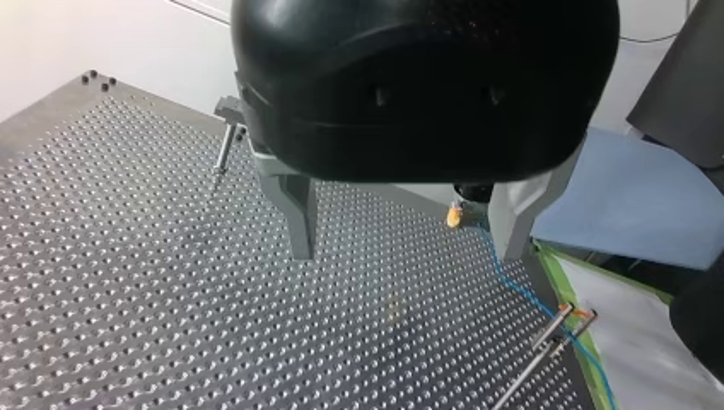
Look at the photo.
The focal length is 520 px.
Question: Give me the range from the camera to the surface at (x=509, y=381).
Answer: 0.617 metres

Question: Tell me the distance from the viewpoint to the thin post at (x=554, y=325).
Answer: 0.489 metres

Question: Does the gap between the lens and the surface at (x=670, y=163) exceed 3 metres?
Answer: nope

